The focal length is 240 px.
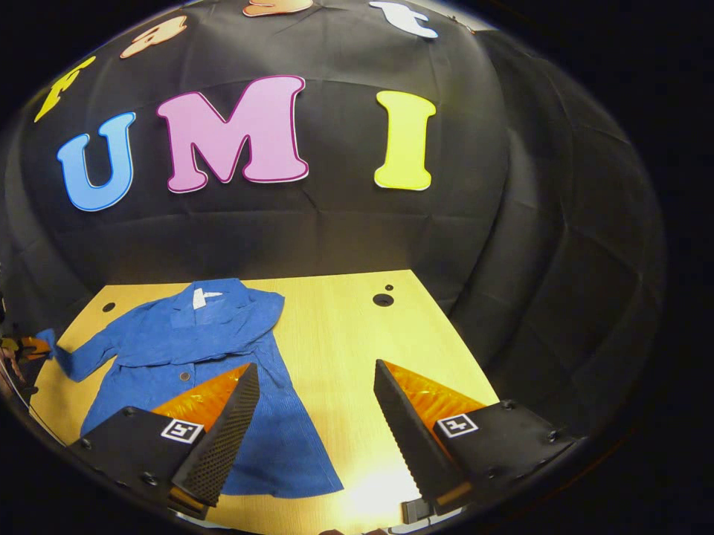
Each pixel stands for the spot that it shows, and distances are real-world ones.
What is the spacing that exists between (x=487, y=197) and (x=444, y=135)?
271mm

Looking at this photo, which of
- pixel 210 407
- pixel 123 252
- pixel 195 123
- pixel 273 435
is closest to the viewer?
pixel 210 407

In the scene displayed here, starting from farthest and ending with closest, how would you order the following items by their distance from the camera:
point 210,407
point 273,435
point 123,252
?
1. point 123,252
2. point 273,435
3. point 210,407

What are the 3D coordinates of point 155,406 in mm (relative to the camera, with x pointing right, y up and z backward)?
(-322, -272, -224)

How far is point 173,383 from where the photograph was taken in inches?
11.09

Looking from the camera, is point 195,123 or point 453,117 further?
point 453,117

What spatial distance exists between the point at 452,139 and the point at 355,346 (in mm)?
627

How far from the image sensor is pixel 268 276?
676 millimetres

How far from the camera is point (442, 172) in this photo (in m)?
0.574

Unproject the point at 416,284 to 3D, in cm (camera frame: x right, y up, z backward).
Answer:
(17.9, -5.8, -70.0)

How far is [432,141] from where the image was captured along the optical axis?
1.669 feet

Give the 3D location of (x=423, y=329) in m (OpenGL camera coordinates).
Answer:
(0.158, -0.158, -0.520)

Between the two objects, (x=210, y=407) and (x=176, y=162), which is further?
(x=176, y=162)

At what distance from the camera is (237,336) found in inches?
17.28

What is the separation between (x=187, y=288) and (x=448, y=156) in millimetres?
850

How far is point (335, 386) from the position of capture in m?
0.365

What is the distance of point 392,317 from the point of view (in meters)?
0.557

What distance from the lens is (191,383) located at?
296 millimetres

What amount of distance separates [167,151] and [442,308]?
3.661ft

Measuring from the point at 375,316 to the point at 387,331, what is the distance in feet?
0.188

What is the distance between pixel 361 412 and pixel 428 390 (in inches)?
11.33

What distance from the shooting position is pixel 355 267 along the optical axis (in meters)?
0.728

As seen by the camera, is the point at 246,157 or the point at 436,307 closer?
the point at 246,157
